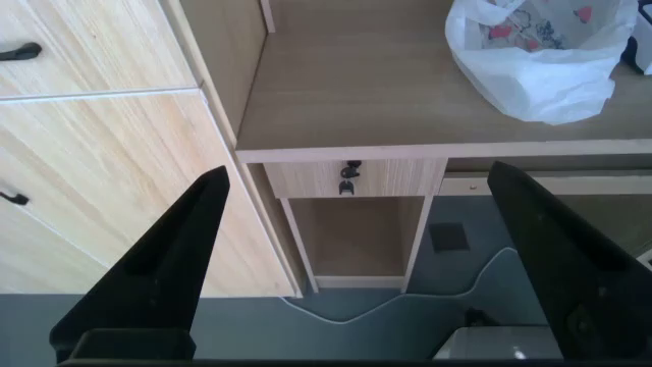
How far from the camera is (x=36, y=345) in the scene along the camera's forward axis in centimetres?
104.9

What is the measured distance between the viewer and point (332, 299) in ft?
3.459

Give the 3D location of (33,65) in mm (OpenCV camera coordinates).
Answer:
(-338, -144, 384)

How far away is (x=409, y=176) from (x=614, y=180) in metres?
0.332

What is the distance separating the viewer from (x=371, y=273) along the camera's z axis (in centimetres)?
95.0

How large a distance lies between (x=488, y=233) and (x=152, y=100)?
3.570ft

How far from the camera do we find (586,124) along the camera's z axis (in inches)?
18.37

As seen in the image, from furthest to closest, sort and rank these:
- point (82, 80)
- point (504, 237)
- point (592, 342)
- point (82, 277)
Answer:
point (504, 237) > point (82, 277) > point (82, 80) > point (592, 342)

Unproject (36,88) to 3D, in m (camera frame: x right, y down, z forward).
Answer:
(-0.355, -0.125, 0.408)

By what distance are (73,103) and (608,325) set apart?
53.9cm

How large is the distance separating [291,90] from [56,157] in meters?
0.377

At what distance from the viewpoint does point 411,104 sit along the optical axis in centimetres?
51.9

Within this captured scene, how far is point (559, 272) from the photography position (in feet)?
0.301

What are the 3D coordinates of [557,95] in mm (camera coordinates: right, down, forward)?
(305, -125, 437)

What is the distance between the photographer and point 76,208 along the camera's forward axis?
0.619 metres

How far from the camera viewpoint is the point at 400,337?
96.9 cm

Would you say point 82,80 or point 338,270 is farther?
point 338,270

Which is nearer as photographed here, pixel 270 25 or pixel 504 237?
pixel 270 25

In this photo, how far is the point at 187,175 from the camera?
0.533 metres

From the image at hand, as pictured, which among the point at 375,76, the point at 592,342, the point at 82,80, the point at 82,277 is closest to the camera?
the point at 592,342

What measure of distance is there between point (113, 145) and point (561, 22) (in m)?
0.744

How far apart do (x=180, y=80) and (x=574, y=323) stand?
42.1 centimetres

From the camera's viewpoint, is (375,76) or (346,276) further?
(346,276)
